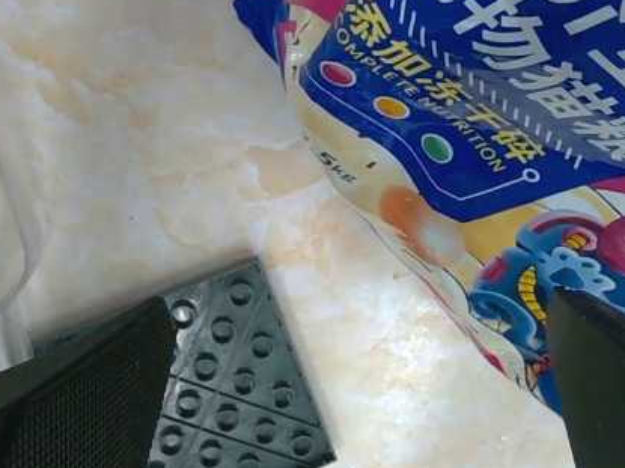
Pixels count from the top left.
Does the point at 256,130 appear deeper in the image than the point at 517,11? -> Yes.
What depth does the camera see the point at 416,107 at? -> Around 0.188 metres.
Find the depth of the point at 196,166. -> Around 0.347 metres.
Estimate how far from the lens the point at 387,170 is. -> Around 0.229 metres.
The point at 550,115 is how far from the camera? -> Around 0.155 metres.
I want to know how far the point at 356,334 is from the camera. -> Around 0.377 metres.
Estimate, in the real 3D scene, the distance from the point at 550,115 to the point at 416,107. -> Around 0.044 metres.
